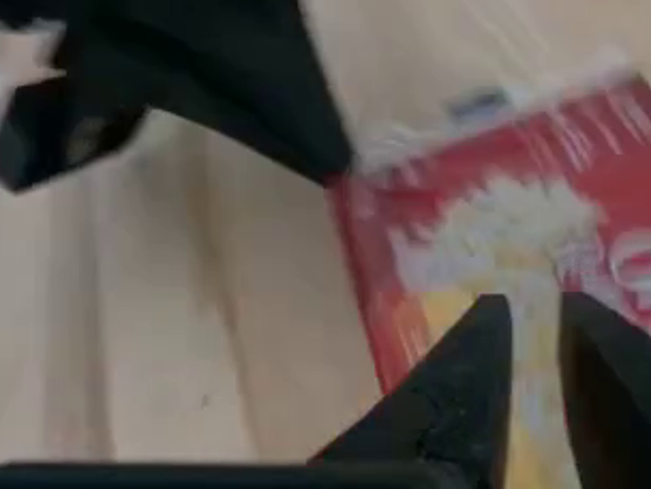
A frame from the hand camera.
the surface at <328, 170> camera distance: 20.9 centimetres
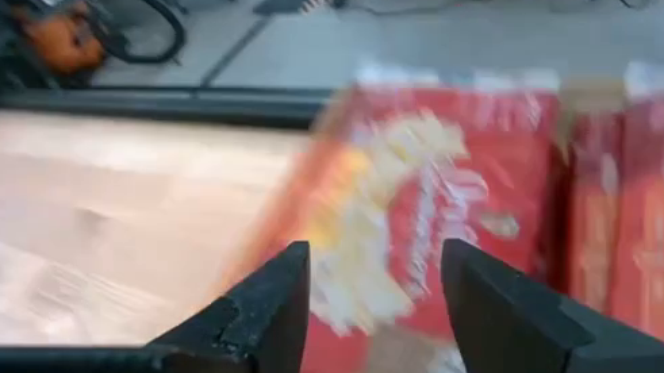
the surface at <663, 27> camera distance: 158.8 centimetres
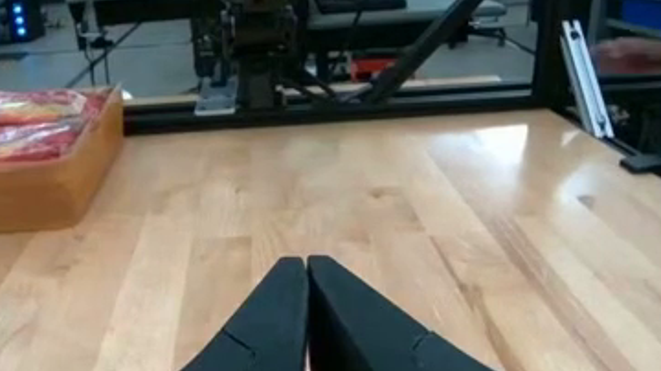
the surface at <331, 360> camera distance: 8.6 centimetres
